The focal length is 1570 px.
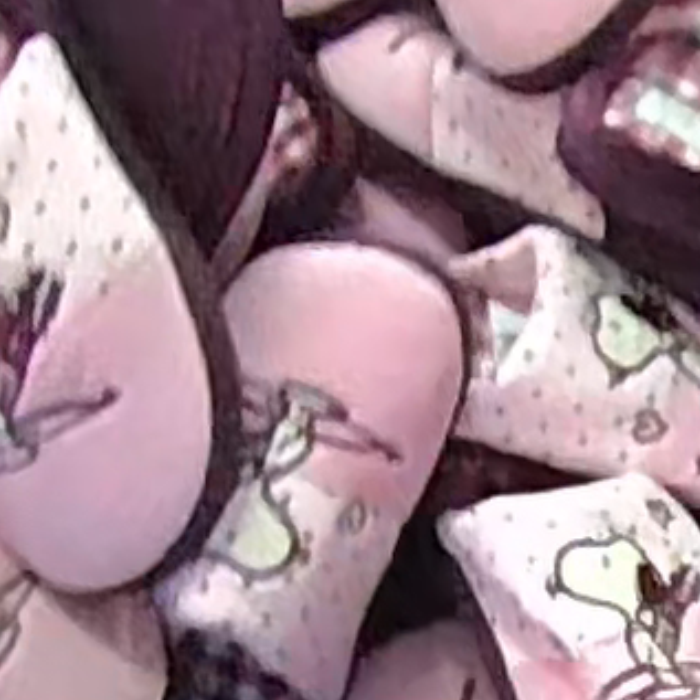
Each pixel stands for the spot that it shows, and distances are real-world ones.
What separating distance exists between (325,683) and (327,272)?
14.2 cm

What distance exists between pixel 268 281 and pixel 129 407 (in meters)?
0.08

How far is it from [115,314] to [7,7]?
11.0 cm

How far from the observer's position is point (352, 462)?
0.52 m

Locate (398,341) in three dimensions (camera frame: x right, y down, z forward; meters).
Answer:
(0.016, -0.003, 0.520)

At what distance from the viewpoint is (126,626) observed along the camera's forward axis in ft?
1.76

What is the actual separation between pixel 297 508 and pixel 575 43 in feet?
0.66

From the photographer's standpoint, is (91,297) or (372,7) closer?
(91,297)

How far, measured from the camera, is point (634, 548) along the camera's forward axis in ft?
1.71

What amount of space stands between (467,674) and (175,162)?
21.4cm

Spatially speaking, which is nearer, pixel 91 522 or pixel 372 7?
pixel 91 522

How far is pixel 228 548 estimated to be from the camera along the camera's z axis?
51.5 centimetres

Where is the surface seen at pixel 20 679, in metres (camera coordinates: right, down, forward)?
(-0.103, 0.104, 0.508)

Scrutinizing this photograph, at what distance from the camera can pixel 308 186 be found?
1.990 feet

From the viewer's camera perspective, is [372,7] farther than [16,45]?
Yes

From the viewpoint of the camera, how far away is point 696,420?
0.55 m

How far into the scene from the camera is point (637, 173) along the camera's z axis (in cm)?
53.6

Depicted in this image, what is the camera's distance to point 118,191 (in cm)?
49.2

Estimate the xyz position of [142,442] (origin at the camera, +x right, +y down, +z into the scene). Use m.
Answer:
(-0.064, 0.029, 0.493)

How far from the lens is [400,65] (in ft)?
2.06

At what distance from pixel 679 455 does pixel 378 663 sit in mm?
136
